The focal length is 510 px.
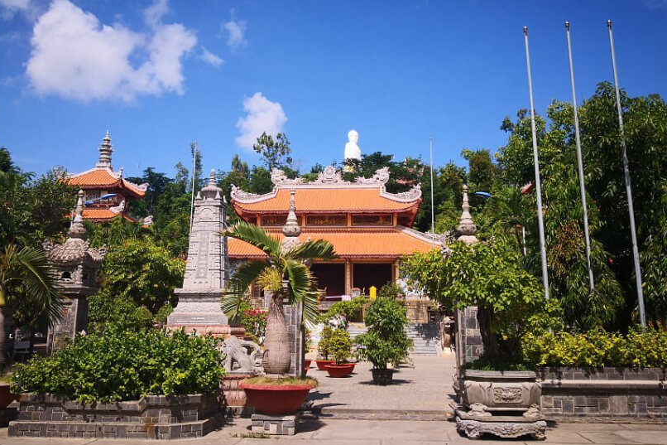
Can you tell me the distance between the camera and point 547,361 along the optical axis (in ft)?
30.4

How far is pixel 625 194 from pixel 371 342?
297 inches

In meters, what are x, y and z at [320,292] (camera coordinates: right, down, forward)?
(-0.24, 1.29, 9.39)

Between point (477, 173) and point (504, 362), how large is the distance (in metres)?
26.7

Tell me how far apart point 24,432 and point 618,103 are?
44.9 feet

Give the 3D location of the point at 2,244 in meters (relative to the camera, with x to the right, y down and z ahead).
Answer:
(-9.59, 0.62, 14.66)

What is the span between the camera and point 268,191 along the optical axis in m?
51.8

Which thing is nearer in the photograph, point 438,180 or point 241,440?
point 241,440

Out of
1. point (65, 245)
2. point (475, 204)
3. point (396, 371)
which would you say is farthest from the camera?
point (475, 204)

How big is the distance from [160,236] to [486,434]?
31.6 metres

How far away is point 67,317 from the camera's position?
11438mm

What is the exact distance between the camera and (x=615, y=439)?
7634mm

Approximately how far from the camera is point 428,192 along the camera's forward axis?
5128cm

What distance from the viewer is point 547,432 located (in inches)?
321

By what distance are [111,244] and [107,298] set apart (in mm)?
6727

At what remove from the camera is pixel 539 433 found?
7.60 meters

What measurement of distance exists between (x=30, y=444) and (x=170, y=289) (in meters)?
18.6

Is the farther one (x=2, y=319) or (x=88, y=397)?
(x=2, y=319)

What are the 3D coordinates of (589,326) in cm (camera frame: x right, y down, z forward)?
(595, 240, 1204)

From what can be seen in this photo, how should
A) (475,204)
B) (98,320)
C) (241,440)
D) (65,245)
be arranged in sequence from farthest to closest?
(475,204), (98,320), (65,245), (241,440)

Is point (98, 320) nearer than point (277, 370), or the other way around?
point (277, 370)

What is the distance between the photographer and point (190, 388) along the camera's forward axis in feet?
25.7

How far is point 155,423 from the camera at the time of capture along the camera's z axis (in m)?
7.45
